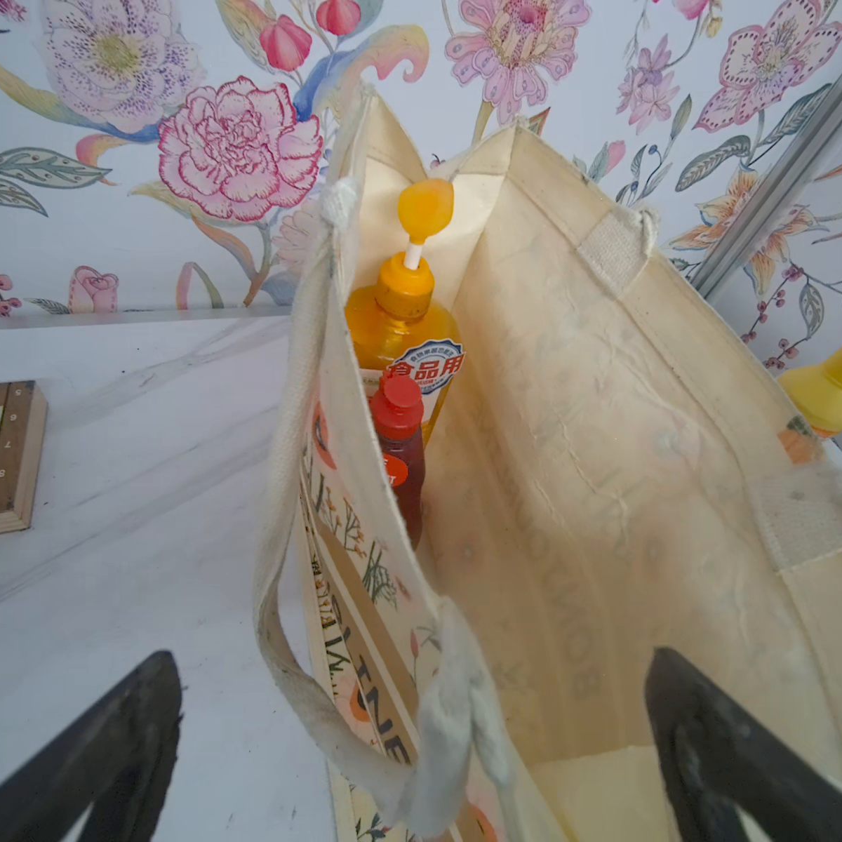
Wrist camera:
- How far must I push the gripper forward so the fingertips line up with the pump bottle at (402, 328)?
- 21.1 cm
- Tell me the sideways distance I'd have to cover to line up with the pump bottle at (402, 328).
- left 0.8 cm
